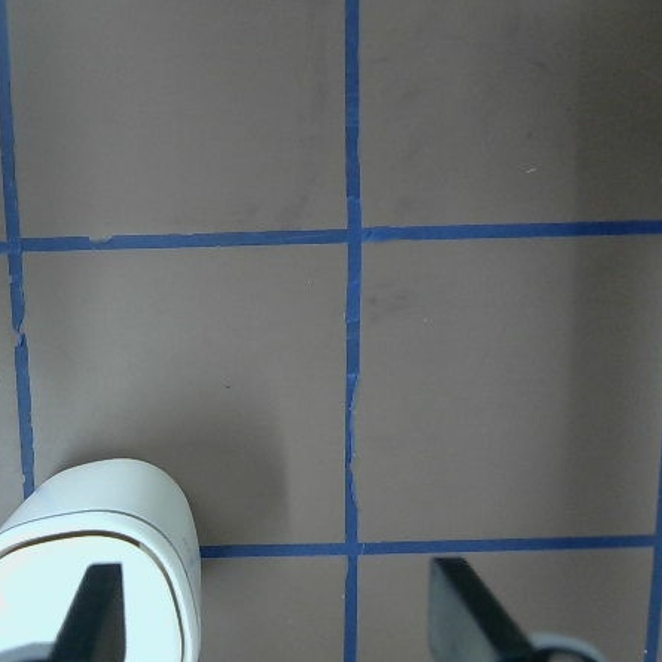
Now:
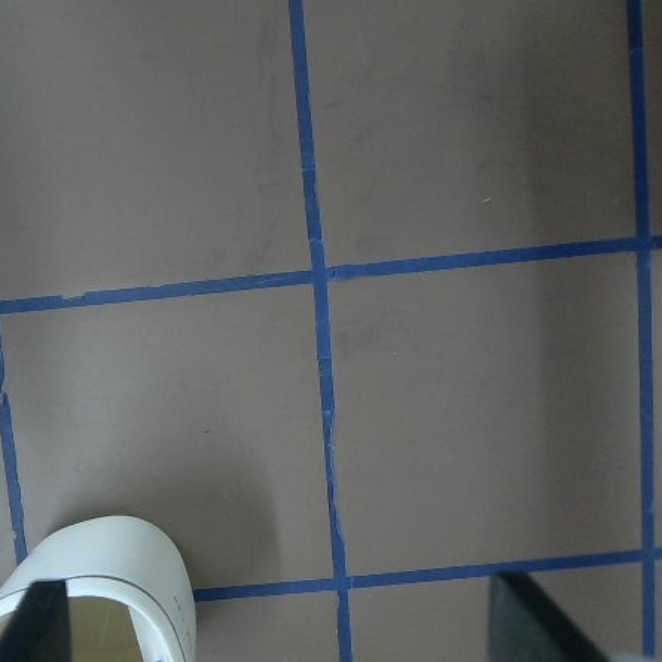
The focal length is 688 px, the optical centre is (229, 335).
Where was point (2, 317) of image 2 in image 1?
[25, 255]
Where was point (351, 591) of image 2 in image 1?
[362, 557]
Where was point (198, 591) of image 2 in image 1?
[205, 547]
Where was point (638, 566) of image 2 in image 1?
[650, 551]
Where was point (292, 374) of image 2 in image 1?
[318, 334]
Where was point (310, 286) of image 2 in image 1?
[344, 245]
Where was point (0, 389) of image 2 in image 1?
[19, 328]
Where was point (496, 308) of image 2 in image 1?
[530, 281]
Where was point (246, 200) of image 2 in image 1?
[285, 151]
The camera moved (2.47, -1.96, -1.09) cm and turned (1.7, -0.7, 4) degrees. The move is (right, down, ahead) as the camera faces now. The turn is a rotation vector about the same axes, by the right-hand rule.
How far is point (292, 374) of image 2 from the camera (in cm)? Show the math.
In image 1: (318, 334)
Lens distortion: small
With the camera's turn undone = (318, 334) rotated by (-1.7, 0.7, -4) degrees = (327, 348)
Parallax in x = 327 - 292 = 35 px
Pixels from centre = 327 - 229 = 98 px
Depth = (focal length · move right - pixels from centre · move ahead) / parallax = (688 · 2.47 - 98 · (-1.09)) / 35 = (1699.36 - (-106.82)) / 35 = 1806.18 / 35 = 51.6 cm
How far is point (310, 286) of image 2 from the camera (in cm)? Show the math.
In image 1: (344, 245)
Lens distortion: small
With the camera's turn undone = (344, 245) rotated by (-1.7, 0.7, -4) degrees = (346, 257)
Parallax in x = 346 - 310 = 36 px
Pixels from centre = 346 - 229 = 117 px
Depth = (focal length · move right - pixels from centre · move ahead) / parallax = (688 · 2.47 - 117 · (-1.09)) / 36 = (1699.36 - (-127.53)) / 36 = 1826.89 / 36 = 50.7 cm
